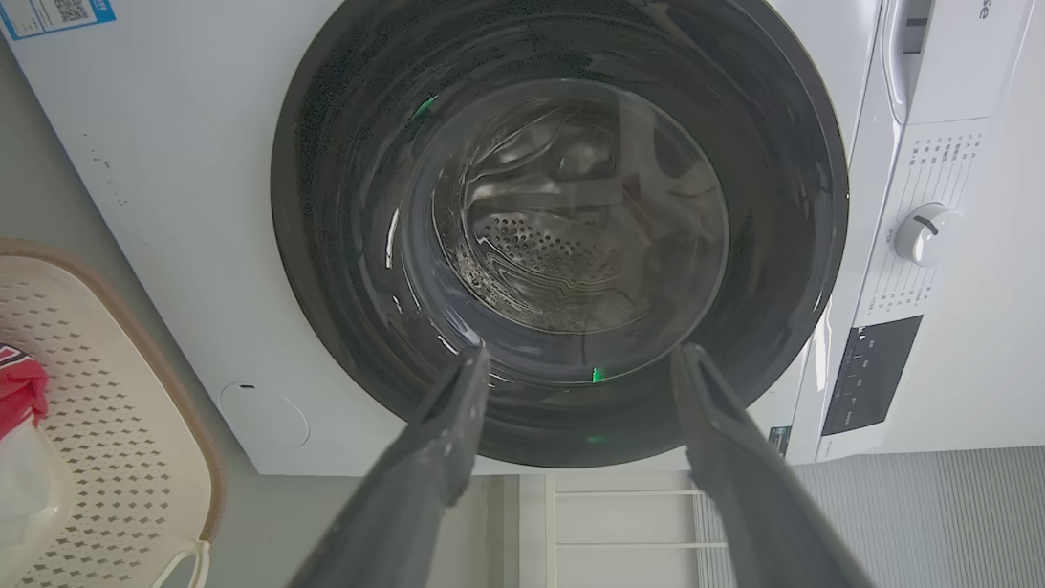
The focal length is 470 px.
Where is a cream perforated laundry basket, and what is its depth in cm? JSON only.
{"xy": [126, 522], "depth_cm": 40.9}
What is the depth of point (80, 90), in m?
0.375
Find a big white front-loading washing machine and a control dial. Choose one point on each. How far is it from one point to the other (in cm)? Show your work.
Big white front-loading washing machine: pixel (406, 180), depth: about 42.3 cm
Control dial: pixel (925, 240), depth: about 42.5 cm
Difference across the image: about 47.7 cm
Depth difference = 42.5 - 42.3 = 0.2 cm
Distance = sqrt(difference across the image^2 + depth difference^2) = sqrt(47.7^2 + 0.2^2) = 47.7 cm
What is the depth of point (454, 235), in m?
0.490
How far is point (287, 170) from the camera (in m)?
0.378
